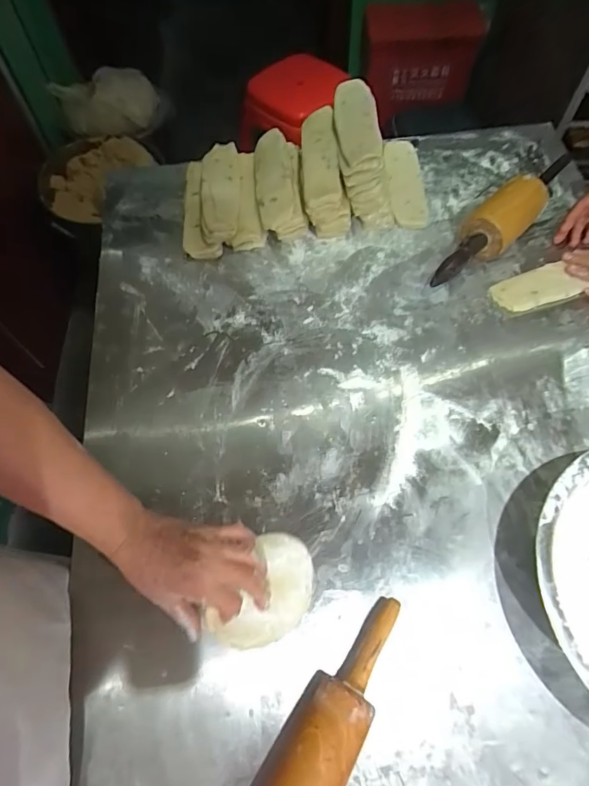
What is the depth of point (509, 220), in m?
0.647
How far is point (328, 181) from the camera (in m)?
0.688
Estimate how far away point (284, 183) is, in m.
0.699
